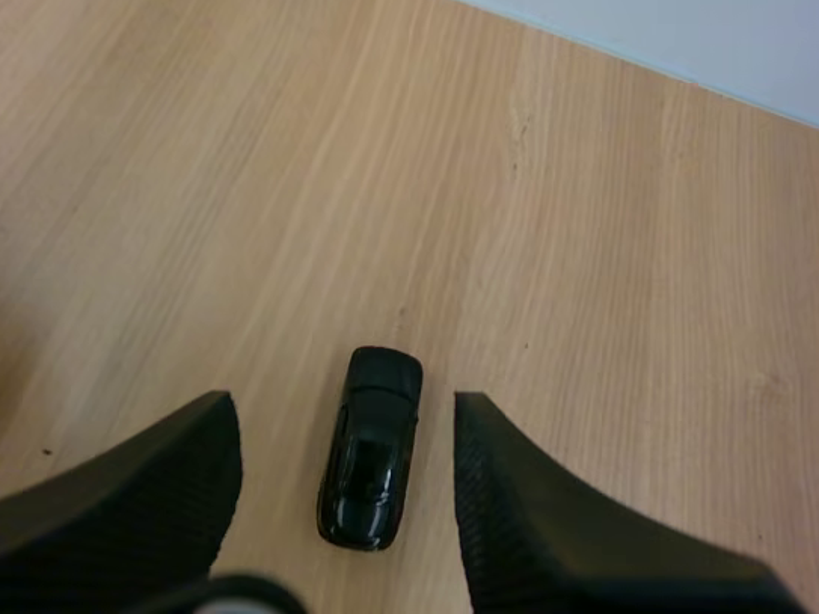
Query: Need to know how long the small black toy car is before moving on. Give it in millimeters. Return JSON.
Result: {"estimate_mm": 66}
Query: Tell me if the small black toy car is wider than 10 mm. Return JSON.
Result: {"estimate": true}
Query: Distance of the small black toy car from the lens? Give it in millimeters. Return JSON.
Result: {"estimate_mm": 188}
